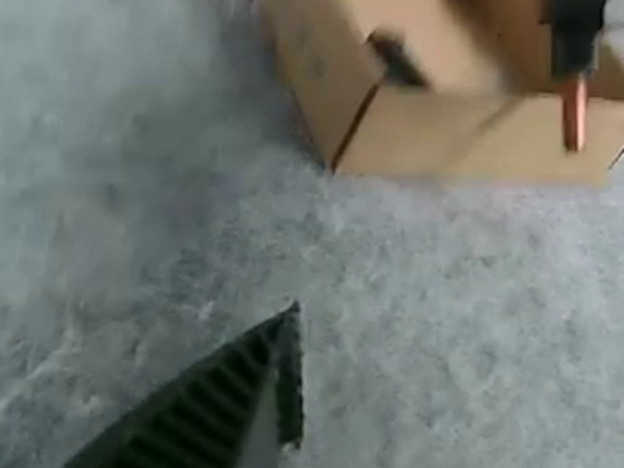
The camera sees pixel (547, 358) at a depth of 30.4 cm.
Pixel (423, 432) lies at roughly 26.2 cm from the camera.
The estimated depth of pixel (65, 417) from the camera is 22.6 cm.
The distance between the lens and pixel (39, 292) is 24.8 cm.
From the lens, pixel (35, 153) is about 28.4 cm away.
